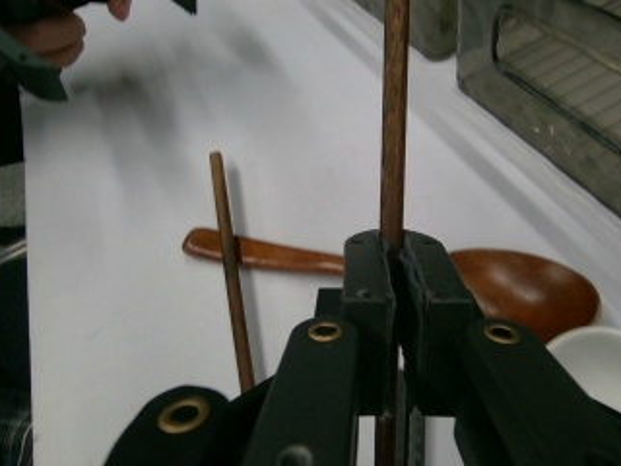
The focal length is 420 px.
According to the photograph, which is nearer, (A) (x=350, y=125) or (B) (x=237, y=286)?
(B) (x=237, y=286)

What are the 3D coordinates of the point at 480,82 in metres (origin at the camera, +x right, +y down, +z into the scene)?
(0.089, -0.079, 0.213)

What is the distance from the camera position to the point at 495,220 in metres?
0.182

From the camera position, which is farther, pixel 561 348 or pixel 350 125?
pixel 350 125

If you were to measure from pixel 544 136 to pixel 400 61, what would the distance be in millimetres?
131

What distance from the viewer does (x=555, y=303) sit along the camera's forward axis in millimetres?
136

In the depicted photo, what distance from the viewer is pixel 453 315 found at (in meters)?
0.069

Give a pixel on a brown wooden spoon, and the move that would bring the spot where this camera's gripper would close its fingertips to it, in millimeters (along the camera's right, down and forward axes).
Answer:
[521,286], offset (56, 12, 31)

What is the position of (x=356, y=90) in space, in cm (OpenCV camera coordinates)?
(2.9, -8.9, 26.0)

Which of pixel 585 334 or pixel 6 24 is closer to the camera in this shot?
pixel 585 334

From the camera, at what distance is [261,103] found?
27.8 centimetres

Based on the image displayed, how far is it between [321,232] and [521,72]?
117mm

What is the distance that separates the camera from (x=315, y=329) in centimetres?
6.9

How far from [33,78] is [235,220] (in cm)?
10.8

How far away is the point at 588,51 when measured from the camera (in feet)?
0.464

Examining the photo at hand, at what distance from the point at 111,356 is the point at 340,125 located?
167 mm

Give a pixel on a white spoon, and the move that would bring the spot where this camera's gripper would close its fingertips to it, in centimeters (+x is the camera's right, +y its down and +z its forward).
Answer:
(604, 362), offset (7.3, 3.4, 1.2)

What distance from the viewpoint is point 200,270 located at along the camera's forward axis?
0.212m

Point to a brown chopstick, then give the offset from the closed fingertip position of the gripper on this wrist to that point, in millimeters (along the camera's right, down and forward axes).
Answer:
[392, 117], offset (-1, -32, -21)

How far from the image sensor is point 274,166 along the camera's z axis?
0.790ft
